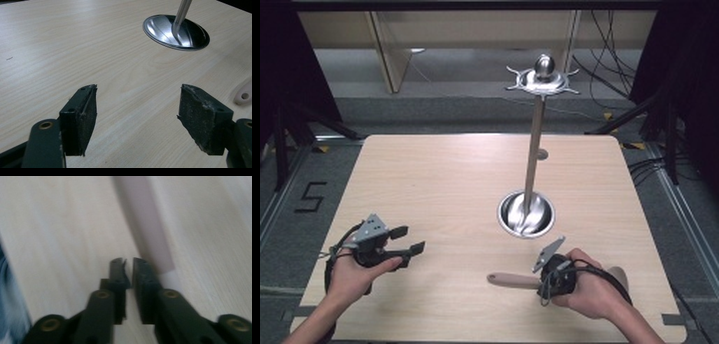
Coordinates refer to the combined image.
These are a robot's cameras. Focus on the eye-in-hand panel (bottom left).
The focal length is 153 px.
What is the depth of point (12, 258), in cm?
13.7
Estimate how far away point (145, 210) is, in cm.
12.6
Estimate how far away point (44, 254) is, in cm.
13.4
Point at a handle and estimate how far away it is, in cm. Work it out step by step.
Position in the image: (151, 228)
Edge pixels: (130, 229), (159, 220)
Span in pixels = sqrt((159 - 130)^2 + (229 - 220)^2) = 30 px
Actual span ≈ 2.5 cm
Depth = focal length * actual span / span in pixels = 153 * 2.5 / 30 = 12.8 cm
